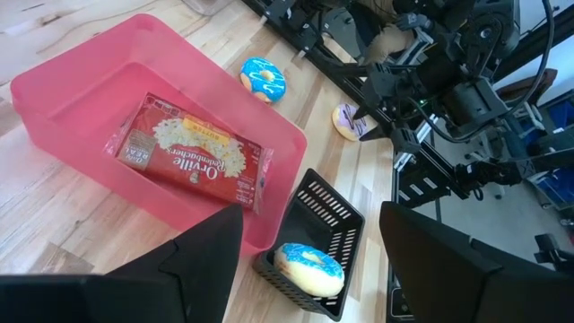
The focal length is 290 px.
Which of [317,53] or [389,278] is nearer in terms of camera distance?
[389,278]

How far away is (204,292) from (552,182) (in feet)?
15.881

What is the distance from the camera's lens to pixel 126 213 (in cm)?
28.4

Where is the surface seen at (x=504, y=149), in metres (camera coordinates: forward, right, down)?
(3.497, 2.621, -0.182)

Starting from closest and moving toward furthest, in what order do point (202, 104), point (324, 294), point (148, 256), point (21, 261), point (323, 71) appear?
point (148, 256) → point (21, 261) → point (324, 294) → point (202, 104) → point (323, 71)

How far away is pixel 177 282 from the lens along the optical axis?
56 millimetres

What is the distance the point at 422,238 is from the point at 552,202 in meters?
5.015

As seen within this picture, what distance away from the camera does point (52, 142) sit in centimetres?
25.0

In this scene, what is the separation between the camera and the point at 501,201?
11.063 ft

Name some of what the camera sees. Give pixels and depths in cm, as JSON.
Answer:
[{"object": "popcorn packet", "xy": [194, 161], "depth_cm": 33.7}, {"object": "blue-iced donut", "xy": [308, 267], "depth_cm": 30.7}]

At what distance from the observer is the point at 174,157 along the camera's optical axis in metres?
0.324

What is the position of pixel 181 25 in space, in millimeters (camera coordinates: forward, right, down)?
(463, -172, -223)

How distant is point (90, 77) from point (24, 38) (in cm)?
8.3

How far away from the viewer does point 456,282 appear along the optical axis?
0.066m

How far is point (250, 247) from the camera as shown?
0.282 m

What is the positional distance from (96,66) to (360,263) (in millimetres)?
431

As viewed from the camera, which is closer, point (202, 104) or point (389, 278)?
point (202, 104)

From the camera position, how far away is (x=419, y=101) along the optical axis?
0.471m
